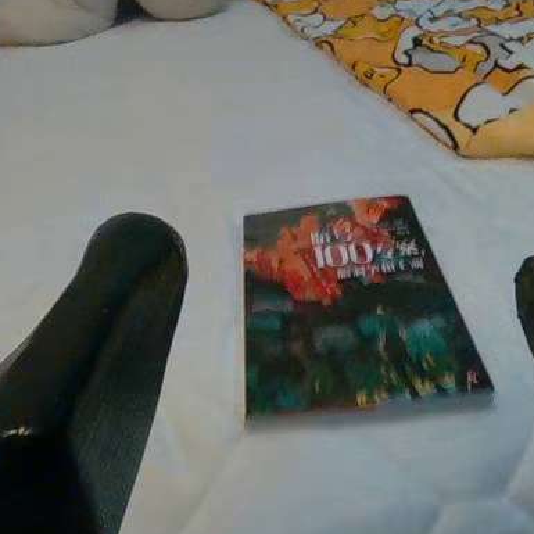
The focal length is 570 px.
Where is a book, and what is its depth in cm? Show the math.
Pixel: (352, 321)
Opposite edges: (244, 319), (449, 291)
Apparent size = sqrt((449 - 244)^2 + (319 - 291)^2) = 207 px
Actual size ≈ 13.8 cm
Depth = focal length * actual size / apparent size = 570 * 13.8 / 207 = 38.0 cm
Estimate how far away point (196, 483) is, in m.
0.290
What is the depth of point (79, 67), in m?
0.899
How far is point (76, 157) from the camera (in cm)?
62.2
